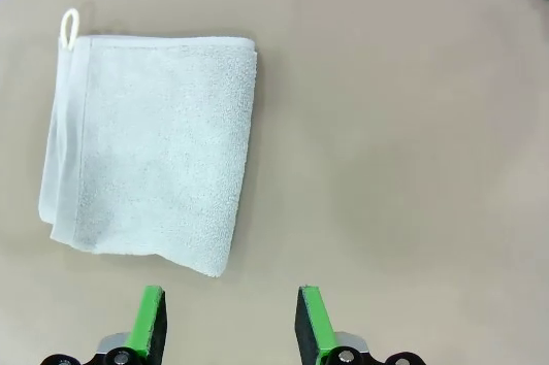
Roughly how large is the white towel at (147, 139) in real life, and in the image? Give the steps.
True span ~ 17.9 cm
Edge pixels: (133, 254), (161, 38)
Apparent span = sqrt((161 - 133)**2 + (254 - 38)**2) = 218 px
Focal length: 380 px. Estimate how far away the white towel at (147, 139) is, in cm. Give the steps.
Depth = focal length * true span / apparent span = 380 * 17.9 / 218 = 31.2 cm
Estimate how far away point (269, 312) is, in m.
0.316
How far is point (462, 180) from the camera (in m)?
0.254
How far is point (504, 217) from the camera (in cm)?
25.0
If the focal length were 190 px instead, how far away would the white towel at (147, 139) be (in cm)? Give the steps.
Depth = focal length * true span / apparent span = 190 * 17.9 / 218 = 15.6 cm
